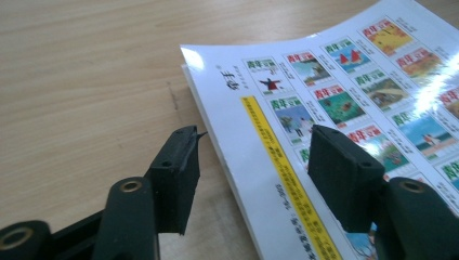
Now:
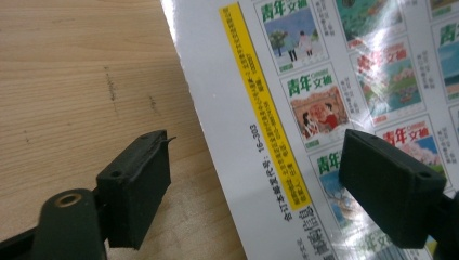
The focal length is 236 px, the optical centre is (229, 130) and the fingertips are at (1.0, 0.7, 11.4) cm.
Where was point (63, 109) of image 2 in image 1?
[141, 120]
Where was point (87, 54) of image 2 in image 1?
[153, 73]
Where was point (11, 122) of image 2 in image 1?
[108, 133]
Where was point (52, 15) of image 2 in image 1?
[125, 45]
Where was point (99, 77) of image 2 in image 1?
[164, 91]
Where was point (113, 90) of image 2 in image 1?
[175, 101]
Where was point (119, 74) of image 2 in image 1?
[179, 87]
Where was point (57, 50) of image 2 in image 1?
[132, 73]
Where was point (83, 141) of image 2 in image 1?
[158, 144]
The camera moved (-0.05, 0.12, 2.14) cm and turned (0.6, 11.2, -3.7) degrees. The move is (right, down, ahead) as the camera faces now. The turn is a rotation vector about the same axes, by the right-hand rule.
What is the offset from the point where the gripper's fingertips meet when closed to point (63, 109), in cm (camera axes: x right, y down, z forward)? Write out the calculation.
Same point in image 1: (141, 120)
Lens distortion: small
With the camera's turn undone = (141, 120) rotated by (-0.6, -11.2, 3.7) degrees = (85, 114)
Shift in x = 85 − 63 = 22 px
Pixels from centre = 85 − 229 = -144 px
Depth = (focal length × move right − pixels from centre × move ahead) ÷ shift = (236 × (-0.05) − (-144) × 2.14) ÷ 22 = (-11.8 − (-308.16)) ÷ 22 = 296.36 ÷ 22 = 13.5 cm
Right of the camera = (x − centre x) × depth ÷ focal length = (63 − 229) × 13.5 ÷ 236 = -9.5 cm
Down from the camera = (y − centre y) × depth ÷ focal length = (109 − 130) × 13.5 ÷ 236 = -1.2 cm
From the fingertips = (right, down, depth) − fingertips = (-9.5, -1.2, 13.5) − (1.0, 0.7, 11.4) = (-10.5, -1.9, 2.1) cm
If I closed now, would that point be between the fingertips? no
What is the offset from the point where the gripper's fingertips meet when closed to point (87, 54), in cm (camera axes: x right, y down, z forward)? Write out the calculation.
Same point in image 1: (153, 73)
Lens distortion: small, but the parallax is too slight for a reliable depth
Depth ≈ 15.5 cm
Right of the camera ≈ -9.5 cm
Down from the camera ≈ -5.0 cm
From the fingertips = (right, down, depth) − fingertips = (-9.5, -5.0, 15.5) − (1.0, 0.7, 11.4) = (-10.5, -5.7, 4.1) cm
If I closed now, would that point be between the fingertips? no
